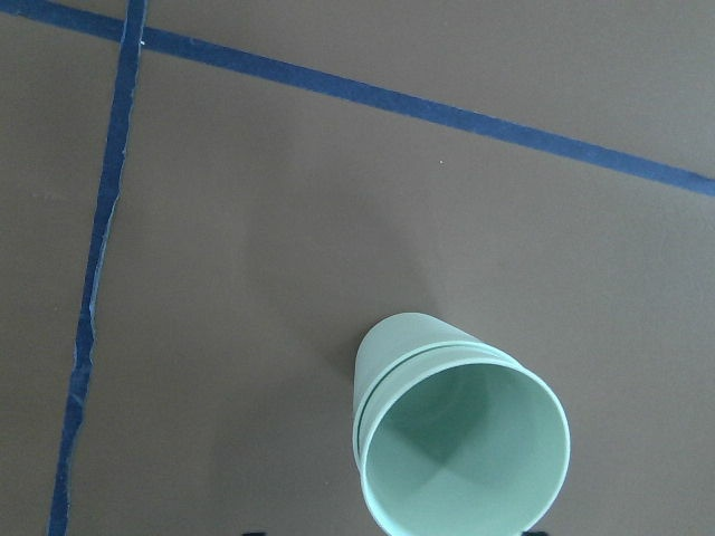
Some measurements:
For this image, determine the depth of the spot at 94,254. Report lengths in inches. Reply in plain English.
From the viewpoint of this photo, the spot at 94,254 is 10.0 in away.

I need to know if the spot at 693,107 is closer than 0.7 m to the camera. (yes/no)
yes

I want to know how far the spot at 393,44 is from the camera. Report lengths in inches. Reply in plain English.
Seen from the camera, the spot at 393,44 lies at a depth of 10.0 in.

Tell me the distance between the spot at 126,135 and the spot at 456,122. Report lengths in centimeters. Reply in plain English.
The segment joining the spot at 126,135 and the spot at 456,122 has a length of 16.1 cm.

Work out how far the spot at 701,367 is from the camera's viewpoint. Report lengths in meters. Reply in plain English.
Seen from the camera, the spot at 701,367 lies at a depth of 0.305 m.

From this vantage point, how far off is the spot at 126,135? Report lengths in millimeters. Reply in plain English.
From the lens, the spot at 126,135 is about 247 mm away.

